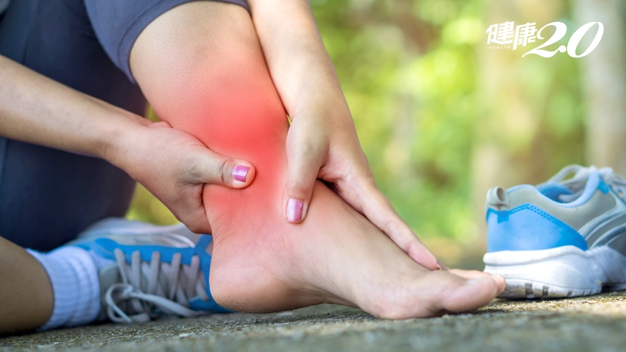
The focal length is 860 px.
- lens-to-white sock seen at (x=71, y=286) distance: 72.5 centimeters
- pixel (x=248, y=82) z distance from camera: 67.2 centimeters
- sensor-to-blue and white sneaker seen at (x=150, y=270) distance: 75.9 centimeters
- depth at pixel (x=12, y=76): 70.6 centimeters
